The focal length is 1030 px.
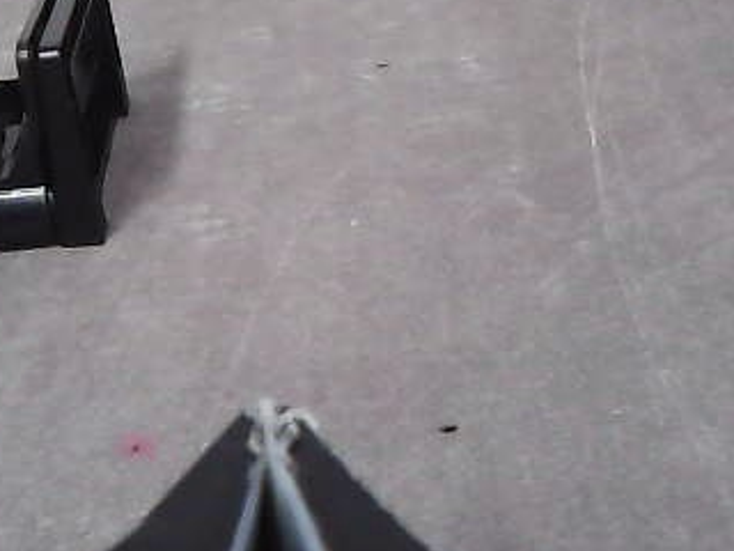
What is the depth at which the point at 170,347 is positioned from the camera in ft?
1.077

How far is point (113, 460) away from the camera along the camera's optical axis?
0.289m

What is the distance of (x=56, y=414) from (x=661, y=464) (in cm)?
17.1

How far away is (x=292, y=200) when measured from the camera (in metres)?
0.396

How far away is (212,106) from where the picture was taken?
1.532ft

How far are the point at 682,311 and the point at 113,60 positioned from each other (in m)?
0.264

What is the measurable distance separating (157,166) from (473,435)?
0.197 meters

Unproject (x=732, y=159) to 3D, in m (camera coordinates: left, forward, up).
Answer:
(-0.137, 0.403, 0.044)

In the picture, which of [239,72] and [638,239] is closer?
[638,239]

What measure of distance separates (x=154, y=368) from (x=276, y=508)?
8.63 inches

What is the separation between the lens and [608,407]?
0.299 meters

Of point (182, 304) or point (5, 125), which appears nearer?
point (182, 304)

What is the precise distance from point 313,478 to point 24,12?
21.00 inches

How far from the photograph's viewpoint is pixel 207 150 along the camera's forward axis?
0.433 m

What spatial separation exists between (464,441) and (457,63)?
0.245m

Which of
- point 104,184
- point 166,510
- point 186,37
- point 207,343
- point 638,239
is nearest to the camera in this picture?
point 166,510

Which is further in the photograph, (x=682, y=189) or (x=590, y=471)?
(x=682, y=189)

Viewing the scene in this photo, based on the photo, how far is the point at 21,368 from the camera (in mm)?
323

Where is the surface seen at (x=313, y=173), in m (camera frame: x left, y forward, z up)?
(0.022, 0.413, 0.041)

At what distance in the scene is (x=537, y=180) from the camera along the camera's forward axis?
1.308 ft

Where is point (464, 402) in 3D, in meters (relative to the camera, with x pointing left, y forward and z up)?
(-0.028, 0.303, -0.037)

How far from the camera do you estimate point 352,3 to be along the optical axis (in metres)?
0.555

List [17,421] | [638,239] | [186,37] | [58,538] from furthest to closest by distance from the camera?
[186,37] → [638,239] → [17,421] → [58,538]
